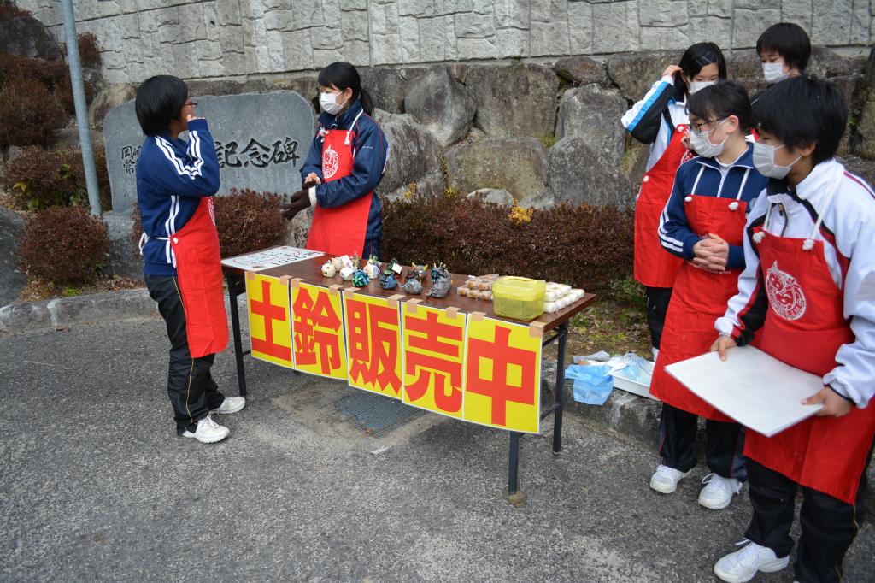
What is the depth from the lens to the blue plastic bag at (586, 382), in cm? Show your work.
Edges: (565, 377), (613, 377)
True span across the line of sight: about 30.6 cm
Span in the image = 613 - 565 = 48 px
Focal length: about 640 px
Distance from the camera = focal length * true span / span in the image = 640 * 30.6 / 48 = 408.0 cm
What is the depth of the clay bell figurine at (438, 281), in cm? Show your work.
Edges: (442, 264), (439, 298)
True span across the line of sight: about 19.2 cm
Span in the image = sqrt((442 - 439)^2 + (298 - 264)^2) = 34 px
Distance from the camera = focal length * true span / span in the image = 640 * 19.2 / 34 = 361.4 cm
